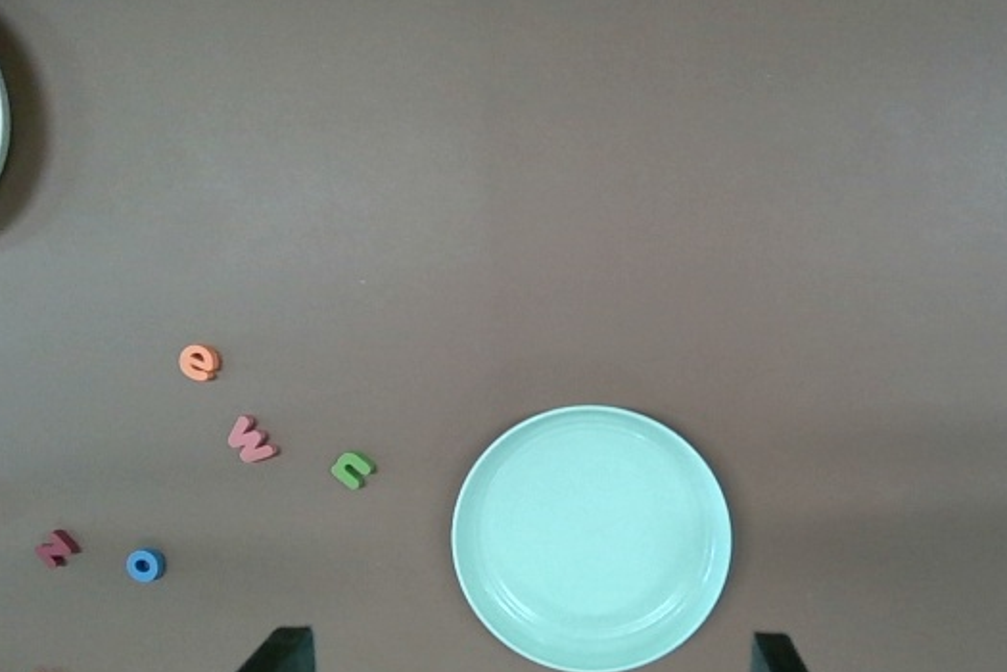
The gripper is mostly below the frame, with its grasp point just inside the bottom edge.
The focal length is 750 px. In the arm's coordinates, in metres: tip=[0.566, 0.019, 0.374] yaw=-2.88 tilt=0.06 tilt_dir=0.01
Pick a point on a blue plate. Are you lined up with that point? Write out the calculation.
Blue plate: at (593, 528)
Spot straight below the gripper: (595, 412)
Gap right in the image ≈ -0.002 m
Gap up in the image ≈ -0.089 m
Image right, in the arm's axes = (cos(yaw), sin(yaw)) = (cos(-2.88), sin(-2.88)) = (-0.966, -0.259)
Image up, in the arm's axes = (-sin(yaw), cos(yaw)) = (0.259, -0.966)
Move = gap right × image right + gap up × image up = -0.002 × (-0.966, -0.259) + (-0.089) × (0.259, -0.966) = (-0.021, 0.086) m
Target = tip + move = (0.566, 0.019) + (-0.021, 0.086) = (0.545, 0.105) m
Length of the move = √((-0.021)² + 0.086²) = 0.089 m
Lined up (within 0.02 m)? 0.089 ≥ 0.02, so no
